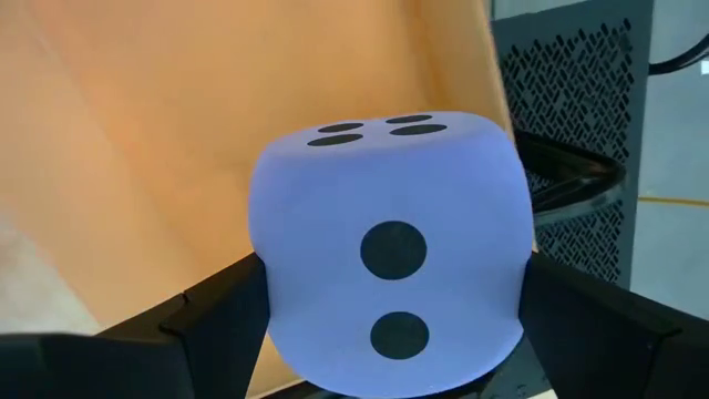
Prompt: Can you tell me the distance from the gripper's fingers to the purple die at x=387, y=244?
Response: 2.1 cm.

